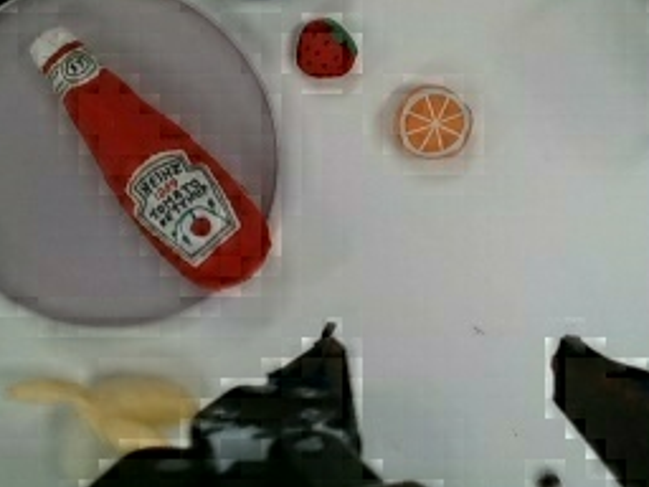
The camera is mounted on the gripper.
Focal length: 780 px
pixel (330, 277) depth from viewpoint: 22.7in
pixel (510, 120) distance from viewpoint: 22.8in
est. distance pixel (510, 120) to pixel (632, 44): 4.1in
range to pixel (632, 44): 22.7in
